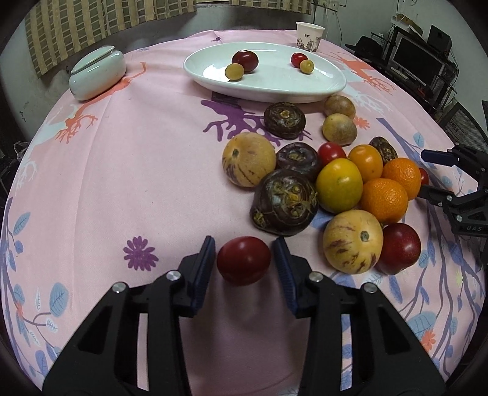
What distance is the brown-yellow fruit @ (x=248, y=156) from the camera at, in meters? Around 0.13 meters
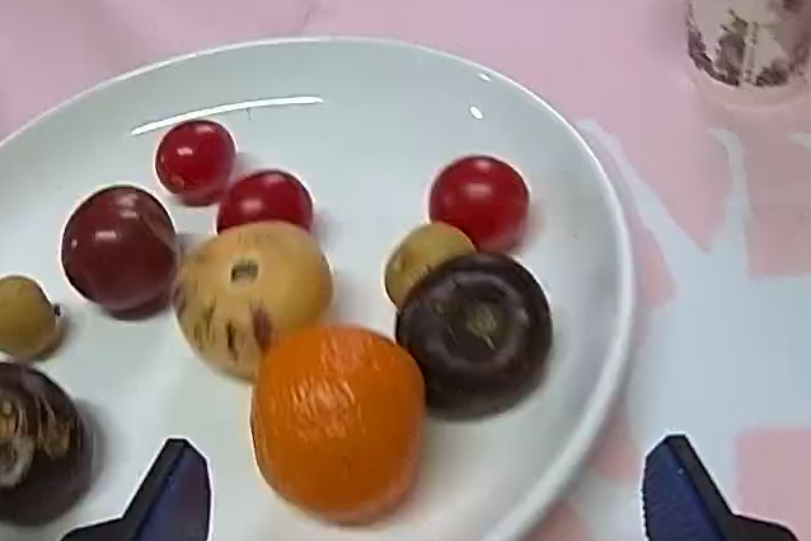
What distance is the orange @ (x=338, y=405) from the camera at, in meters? Around 0.17 meters
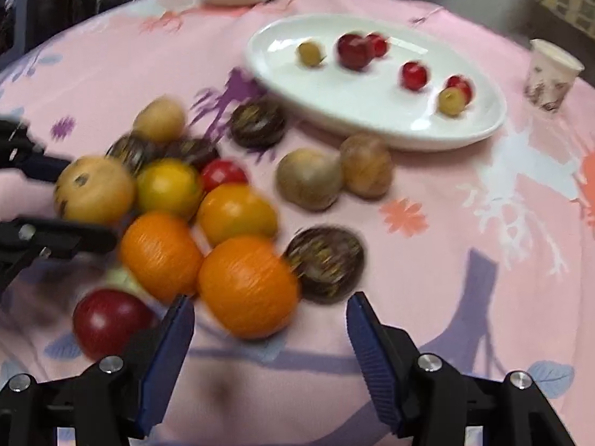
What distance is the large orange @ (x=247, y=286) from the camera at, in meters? Around 0.13 meters
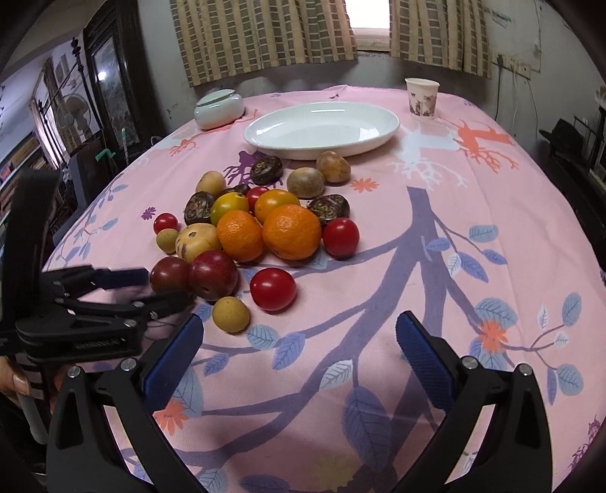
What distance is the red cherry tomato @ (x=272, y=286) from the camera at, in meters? Around 0.15 meters
